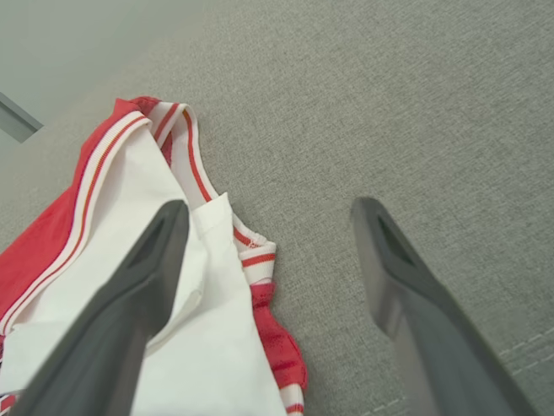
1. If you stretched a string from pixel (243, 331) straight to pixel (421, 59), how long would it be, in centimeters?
That's roughly 16.1 cm.
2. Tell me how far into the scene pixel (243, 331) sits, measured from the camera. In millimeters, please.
Close to 176 mm.
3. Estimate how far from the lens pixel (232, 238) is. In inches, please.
Pixel (232, 238) sits about 7.9 in away.
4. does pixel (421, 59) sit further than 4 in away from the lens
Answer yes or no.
yes
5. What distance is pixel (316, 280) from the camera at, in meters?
0.192 m or so.
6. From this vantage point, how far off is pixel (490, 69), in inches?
About 7.6 in from the camera.
